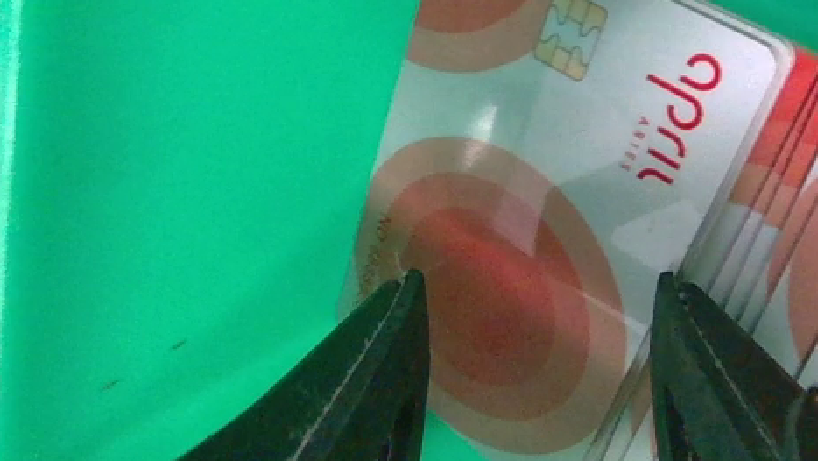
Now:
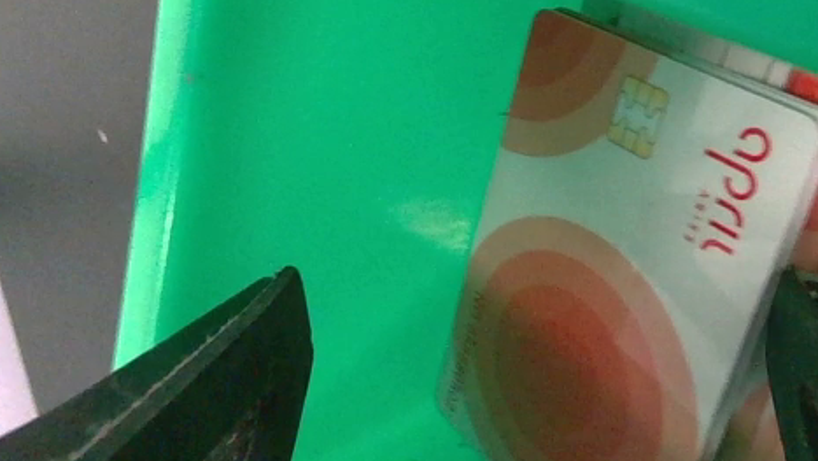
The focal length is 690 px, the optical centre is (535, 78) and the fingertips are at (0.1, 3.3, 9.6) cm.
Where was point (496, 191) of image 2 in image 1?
[401, 108]
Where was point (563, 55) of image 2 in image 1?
out of view
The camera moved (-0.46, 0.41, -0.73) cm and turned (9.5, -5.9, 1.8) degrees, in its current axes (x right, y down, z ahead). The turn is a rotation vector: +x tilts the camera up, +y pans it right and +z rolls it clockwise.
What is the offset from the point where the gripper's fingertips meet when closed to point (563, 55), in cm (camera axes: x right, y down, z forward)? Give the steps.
Match in image 1: out of view, so can't triangulate
Depth ≈ 11.2 cm
Right of the camera = (x − centre x) × depth ÷ focal length = (563 − 535) × 11.2 ÷ 690 = 0.5 cm
Down from the camera = (y − centre y) × depth ÷ focal length = (55 − 78) × 11.2 ÷ 690 = -0.4 cm
Offset = (right, down, depth) − fingertips = (0.5, -0.4, 11.2) − (0.1, 3.3, 9.6) = (0.4, -3.7, 1.6) cm
Would the fingertips close on that exact spot? no
